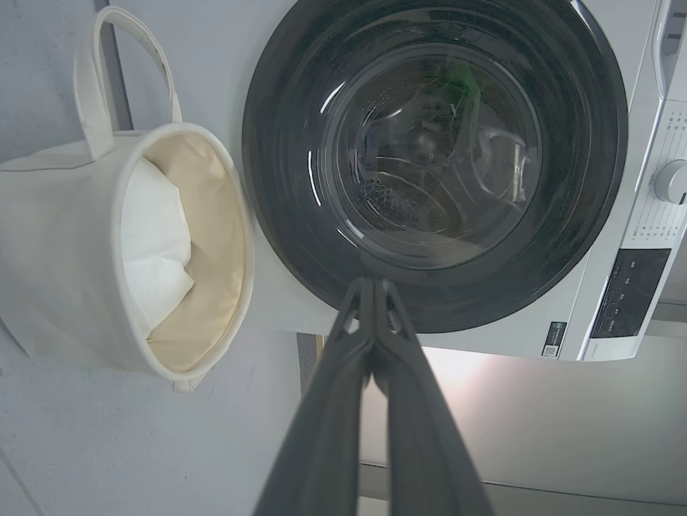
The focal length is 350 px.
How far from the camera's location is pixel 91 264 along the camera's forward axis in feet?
1.08

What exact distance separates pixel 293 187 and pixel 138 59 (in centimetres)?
28.5

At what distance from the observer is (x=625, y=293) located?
456 mm

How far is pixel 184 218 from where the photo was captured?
53.7 centimetres

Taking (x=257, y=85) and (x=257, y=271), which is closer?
(x=257, y=85)

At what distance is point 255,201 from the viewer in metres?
0.50

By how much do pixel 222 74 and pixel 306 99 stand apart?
13.4 centimetres

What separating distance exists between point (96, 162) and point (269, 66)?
214 mm

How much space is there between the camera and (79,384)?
1.896 ft

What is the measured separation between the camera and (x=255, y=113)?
1.469 feet

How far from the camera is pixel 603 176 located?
1.235 ft

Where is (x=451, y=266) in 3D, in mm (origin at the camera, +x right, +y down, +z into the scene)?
(161, 14, 513)

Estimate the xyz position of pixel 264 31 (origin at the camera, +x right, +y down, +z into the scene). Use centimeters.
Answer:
(-10.2, -29.0, 45.3)

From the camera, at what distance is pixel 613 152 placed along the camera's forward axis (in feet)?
1.19

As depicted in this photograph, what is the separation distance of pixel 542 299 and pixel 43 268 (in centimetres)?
58.8

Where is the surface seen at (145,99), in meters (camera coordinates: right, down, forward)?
(-0.285, -0.229, 0.527)

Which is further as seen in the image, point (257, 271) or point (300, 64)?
point (257, 271)

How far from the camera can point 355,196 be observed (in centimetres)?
53.4

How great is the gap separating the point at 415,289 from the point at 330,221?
163mm

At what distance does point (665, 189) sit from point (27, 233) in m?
0.69
